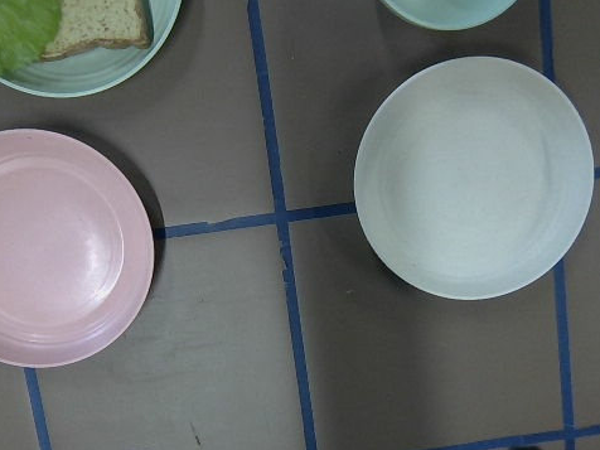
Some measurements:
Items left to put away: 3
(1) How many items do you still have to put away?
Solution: I still have 3 items to put away.
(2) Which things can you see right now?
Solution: Plates, bowl-like dishes, bread, something leafy
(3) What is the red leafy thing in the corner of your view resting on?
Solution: The leafy thing is green, not red, and it's on a pale green plate.
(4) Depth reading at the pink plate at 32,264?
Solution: Approximately 19.7 in
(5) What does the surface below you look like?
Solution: It is a grey-brown surface marked with a grid of blue lines that look like tape.
